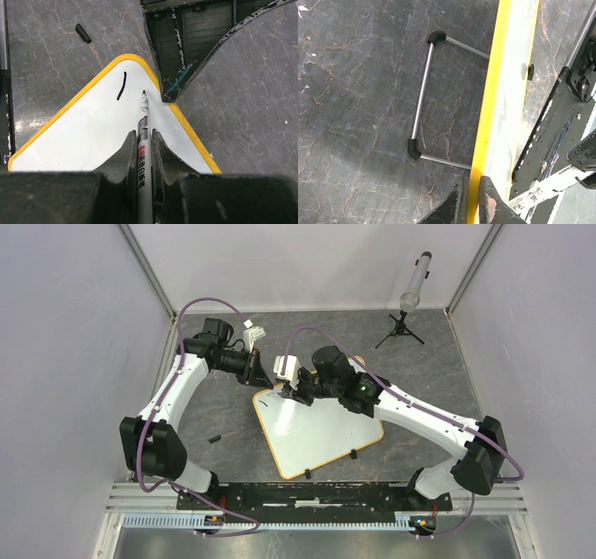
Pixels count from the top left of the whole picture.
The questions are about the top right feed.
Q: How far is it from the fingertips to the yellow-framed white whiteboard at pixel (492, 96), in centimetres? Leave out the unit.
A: 4.4
